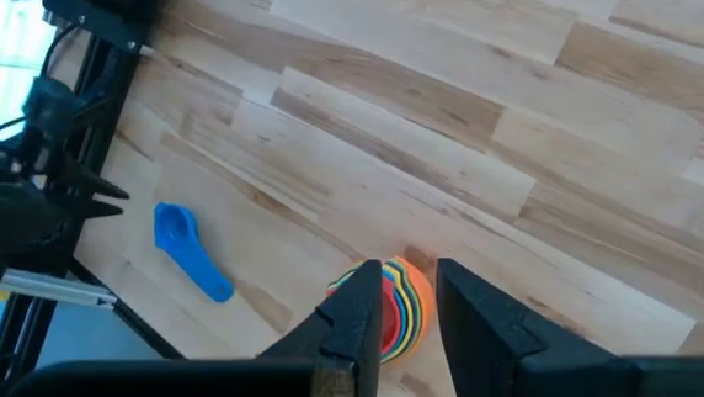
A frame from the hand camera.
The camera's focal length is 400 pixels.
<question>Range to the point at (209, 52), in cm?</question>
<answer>48</answer>
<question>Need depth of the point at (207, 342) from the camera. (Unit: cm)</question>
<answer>47</answer>
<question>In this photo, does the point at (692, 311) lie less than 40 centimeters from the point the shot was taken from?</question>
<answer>yep</answer>
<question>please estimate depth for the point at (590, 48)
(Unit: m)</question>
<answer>0.31</answer>
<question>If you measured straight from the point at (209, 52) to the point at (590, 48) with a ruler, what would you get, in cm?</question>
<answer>40</answer>
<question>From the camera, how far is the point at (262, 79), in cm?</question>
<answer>45</answer>
